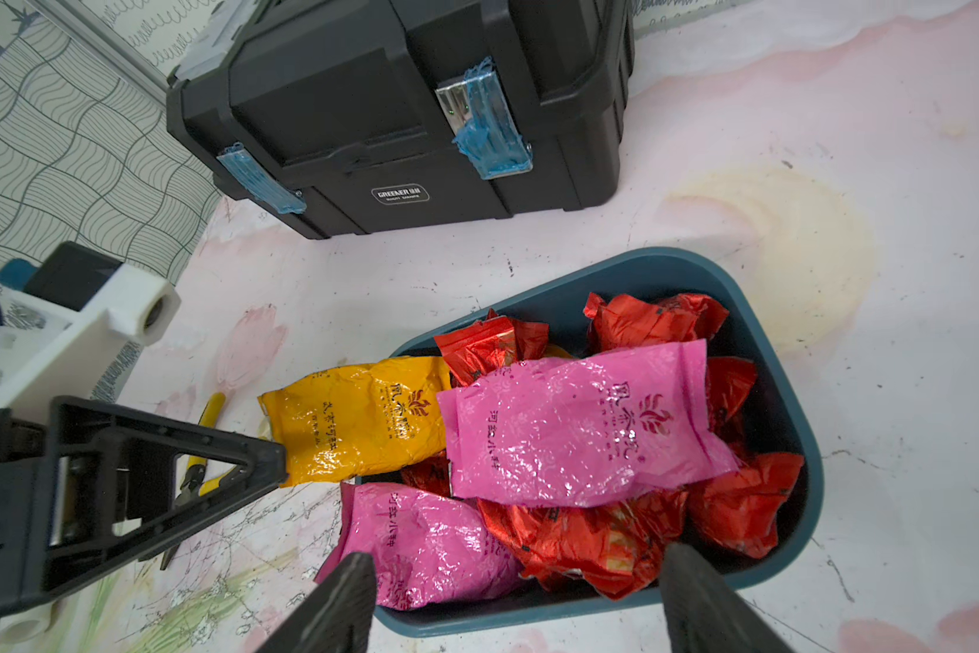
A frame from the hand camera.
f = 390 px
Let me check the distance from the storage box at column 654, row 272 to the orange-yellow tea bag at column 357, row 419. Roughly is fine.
198 millimeters

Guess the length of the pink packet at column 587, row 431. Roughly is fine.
124 millimeters

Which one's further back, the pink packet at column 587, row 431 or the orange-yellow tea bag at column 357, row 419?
The orange-yellow tea bag

